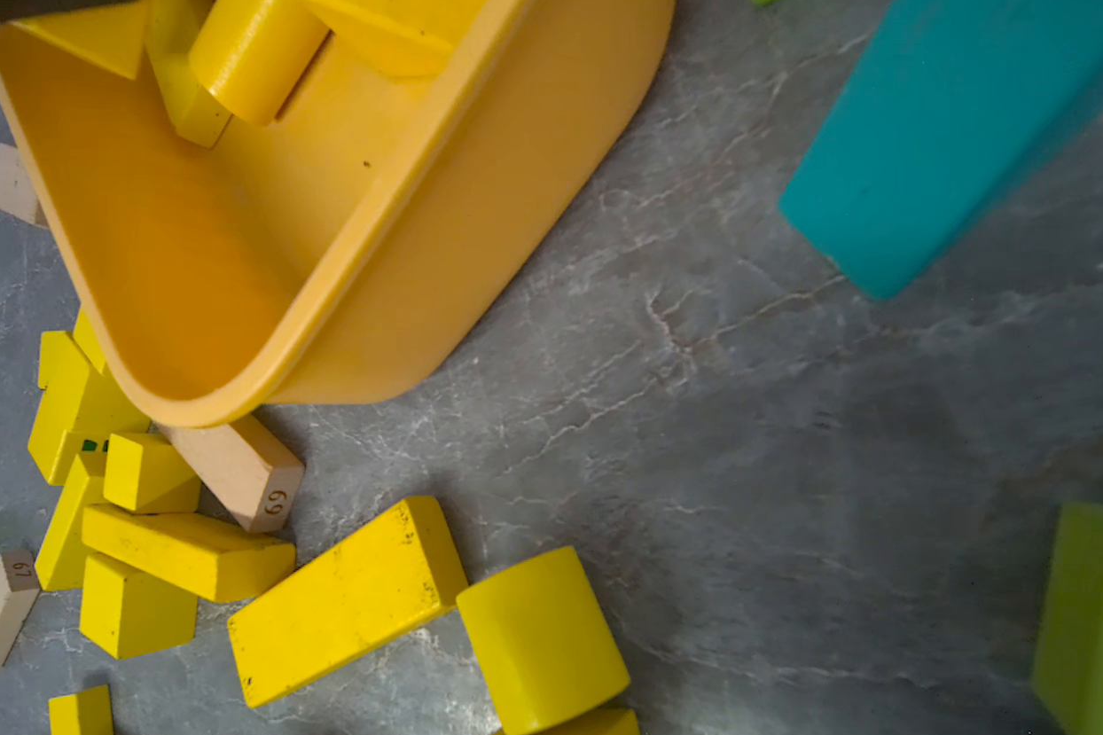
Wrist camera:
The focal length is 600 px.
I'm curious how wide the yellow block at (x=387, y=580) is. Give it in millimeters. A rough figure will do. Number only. 29
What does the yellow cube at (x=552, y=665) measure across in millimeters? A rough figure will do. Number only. 29
